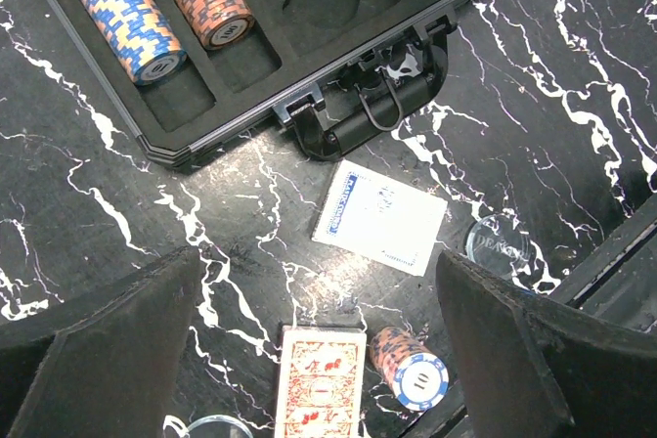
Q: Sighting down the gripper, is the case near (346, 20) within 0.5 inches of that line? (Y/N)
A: N
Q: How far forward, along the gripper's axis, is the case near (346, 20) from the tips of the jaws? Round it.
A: Roughly 9 inches
